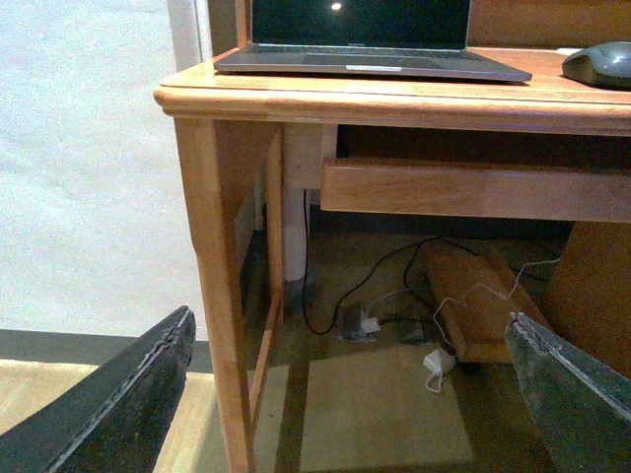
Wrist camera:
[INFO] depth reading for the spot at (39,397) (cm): 87.7
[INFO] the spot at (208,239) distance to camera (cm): 40.3
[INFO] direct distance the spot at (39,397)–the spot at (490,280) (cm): 121.6
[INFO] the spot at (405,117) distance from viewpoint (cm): 31.9
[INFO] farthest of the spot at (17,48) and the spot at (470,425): spot at (470,425)
